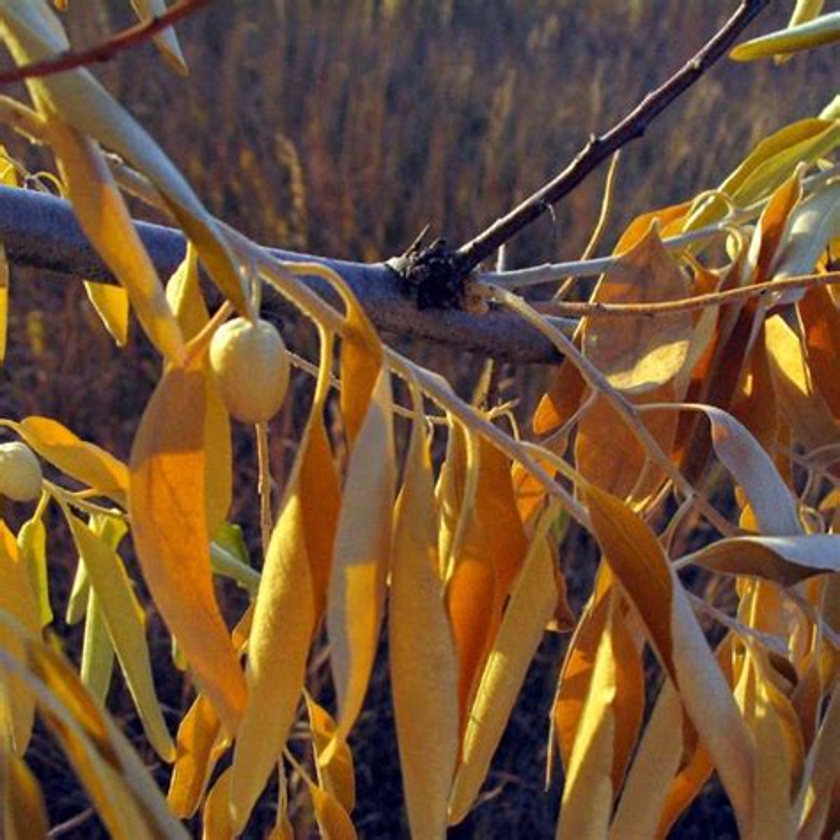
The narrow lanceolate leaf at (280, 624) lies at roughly 28.9 cm from the camera.
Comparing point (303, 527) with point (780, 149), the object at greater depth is point (780, 149).
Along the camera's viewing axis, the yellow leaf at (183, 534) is 29.0 cm out.
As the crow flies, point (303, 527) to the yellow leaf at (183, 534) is 1.5 cm.
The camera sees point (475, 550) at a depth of 32.5 cm.
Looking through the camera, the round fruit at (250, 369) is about 27.8 cm away.
